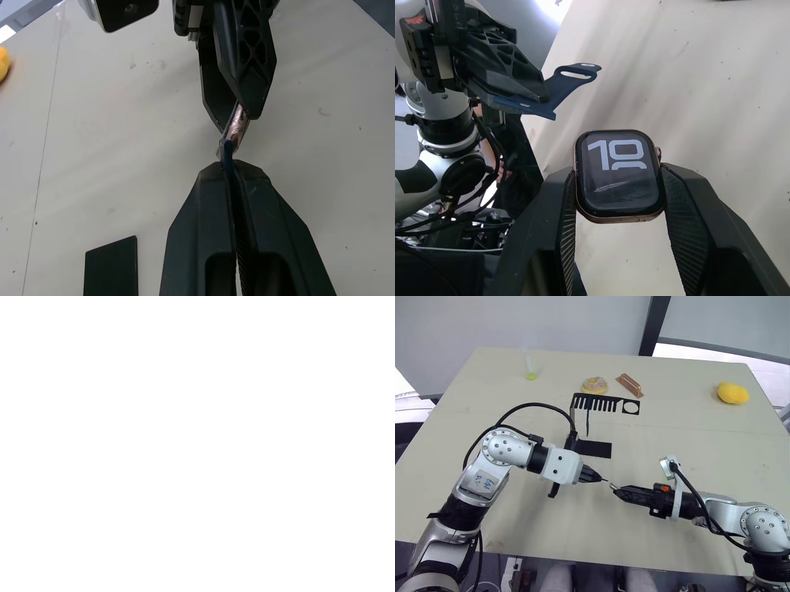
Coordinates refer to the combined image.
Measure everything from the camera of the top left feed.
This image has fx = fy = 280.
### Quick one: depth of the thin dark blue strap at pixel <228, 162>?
9.3 centimetres.

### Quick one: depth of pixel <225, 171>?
8.8 centimetres.

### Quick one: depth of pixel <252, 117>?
10.9 centimetres.

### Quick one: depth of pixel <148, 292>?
23.3 centimetres.

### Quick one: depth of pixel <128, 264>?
25.7 centimetres.

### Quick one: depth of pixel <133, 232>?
27.4 centimetres.

